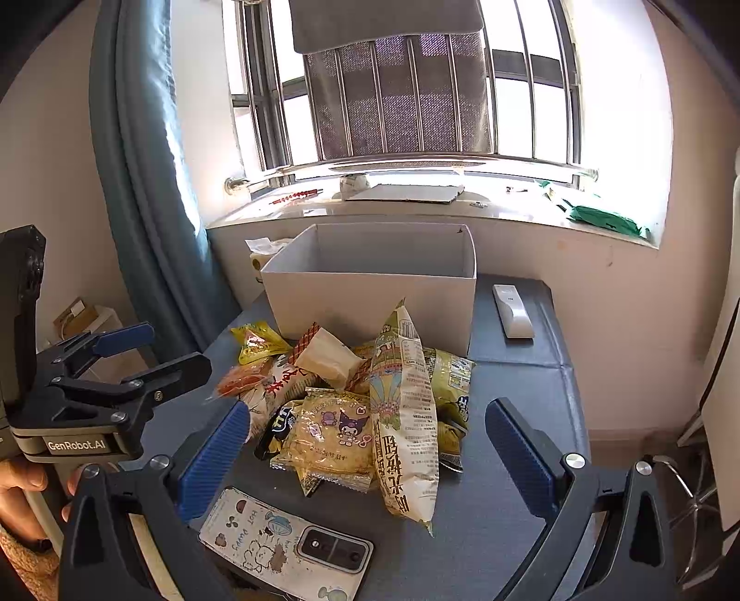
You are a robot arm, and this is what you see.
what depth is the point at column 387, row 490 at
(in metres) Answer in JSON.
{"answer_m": 0.178}
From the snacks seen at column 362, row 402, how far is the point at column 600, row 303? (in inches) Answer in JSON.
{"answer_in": 23.1}
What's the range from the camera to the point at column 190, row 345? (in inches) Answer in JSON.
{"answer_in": 31.1}
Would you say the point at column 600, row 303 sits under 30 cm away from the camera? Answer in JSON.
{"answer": false}
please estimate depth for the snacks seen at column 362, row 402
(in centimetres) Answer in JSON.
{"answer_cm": 25.5}
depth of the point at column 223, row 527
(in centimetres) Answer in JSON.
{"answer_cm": 19.5}
